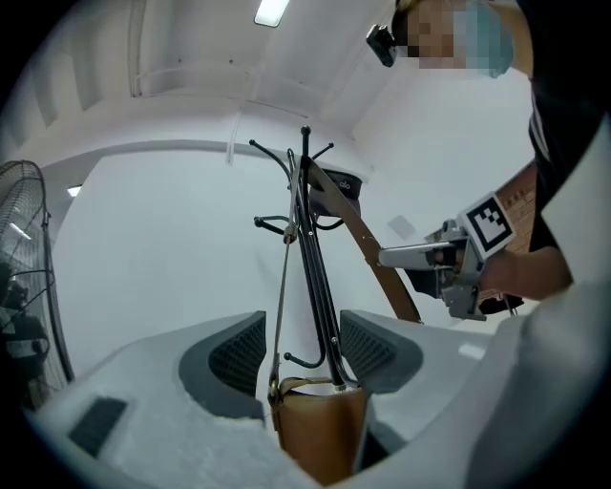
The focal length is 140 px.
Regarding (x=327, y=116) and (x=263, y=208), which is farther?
(x=327, y=116)

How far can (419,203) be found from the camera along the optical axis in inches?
42.39

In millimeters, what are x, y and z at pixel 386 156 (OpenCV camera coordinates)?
(894, -964, 1348)

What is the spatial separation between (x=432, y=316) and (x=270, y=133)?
1994 millimetres

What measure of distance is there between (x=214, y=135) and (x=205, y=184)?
46.7 cm

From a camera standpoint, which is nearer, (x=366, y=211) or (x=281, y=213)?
(x=281, y=213)

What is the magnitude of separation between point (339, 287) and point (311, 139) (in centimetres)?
138.7

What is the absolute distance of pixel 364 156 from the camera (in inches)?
63.19

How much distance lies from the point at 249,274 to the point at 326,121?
2152 mm

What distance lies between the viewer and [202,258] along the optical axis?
1.631 ft

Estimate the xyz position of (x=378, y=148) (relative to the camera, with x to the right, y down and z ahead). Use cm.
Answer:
(85.7, -111.1, 142.2)

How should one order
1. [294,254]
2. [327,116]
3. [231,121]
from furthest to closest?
[327,116] > [231,121] > [294,254]

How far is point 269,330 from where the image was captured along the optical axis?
47.6cm

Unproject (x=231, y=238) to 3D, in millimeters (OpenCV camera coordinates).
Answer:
(-323, -18, 585)

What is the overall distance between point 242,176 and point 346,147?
1.384m

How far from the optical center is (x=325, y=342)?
0.271 metres

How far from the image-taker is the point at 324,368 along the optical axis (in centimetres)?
47.4

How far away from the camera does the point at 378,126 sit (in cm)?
138.9

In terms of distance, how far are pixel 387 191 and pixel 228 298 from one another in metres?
1.625

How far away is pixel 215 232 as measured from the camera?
564 millimetres

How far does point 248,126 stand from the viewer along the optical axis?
967 mm

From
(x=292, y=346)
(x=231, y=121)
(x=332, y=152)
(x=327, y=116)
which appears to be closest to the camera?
(x=292, y=346)

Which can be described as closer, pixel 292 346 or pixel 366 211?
pixel 292 346
